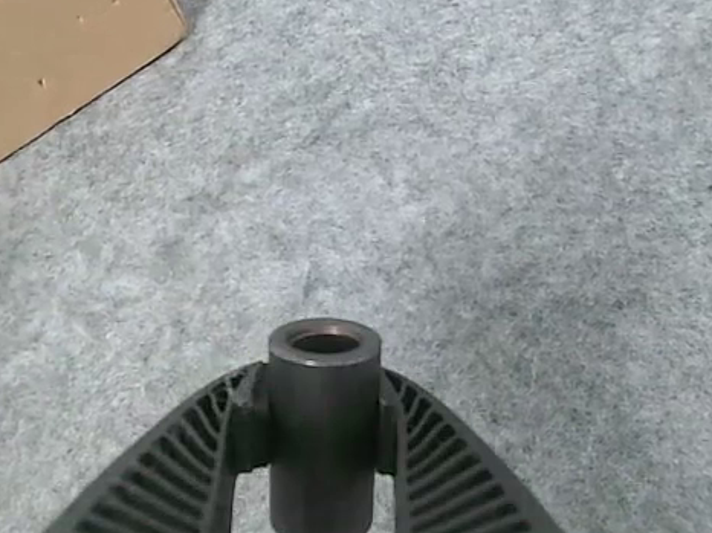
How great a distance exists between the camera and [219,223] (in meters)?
0.282

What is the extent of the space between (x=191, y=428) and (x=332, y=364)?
2.5 centimetres

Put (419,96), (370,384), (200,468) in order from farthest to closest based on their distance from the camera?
1. (419,96)
2. (370,384)
3. (200,468)

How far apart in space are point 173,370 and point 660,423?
6.64 inches

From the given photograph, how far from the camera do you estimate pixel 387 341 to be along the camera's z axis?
244 mm

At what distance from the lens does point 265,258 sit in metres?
0.269

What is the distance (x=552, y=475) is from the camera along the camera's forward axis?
0.701 feet

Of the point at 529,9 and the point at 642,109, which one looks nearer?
the point at 642,109

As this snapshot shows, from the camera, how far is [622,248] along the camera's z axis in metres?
0.241

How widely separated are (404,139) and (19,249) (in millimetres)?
171

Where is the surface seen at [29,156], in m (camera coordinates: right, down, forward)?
(-0.151, -0.051, 0.322)

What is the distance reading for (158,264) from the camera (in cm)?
27.9

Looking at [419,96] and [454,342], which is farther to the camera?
[419,96]

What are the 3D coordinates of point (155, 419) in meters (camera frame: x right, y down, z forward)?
(-0.073, 0.055, 0.250)

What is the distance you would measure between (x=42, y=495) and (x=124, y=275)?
0.285 ft

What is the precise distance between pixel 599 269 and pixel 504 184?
0.048 meters

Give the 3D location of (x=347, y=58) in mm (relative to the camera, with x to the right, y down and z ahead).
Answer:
(-4, -92, 306)

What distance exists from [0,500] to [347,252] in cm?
15.4

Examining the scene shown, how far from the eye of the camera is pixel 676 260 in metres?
0.235

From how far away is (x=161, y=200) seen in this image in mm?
293

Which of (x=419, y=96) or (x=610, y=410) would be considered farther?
(x=419, y=96)

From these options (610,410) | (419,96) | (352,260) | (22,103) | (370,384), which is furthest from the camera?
(22,103)

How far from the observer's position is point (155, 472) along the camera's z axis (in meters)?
0.100
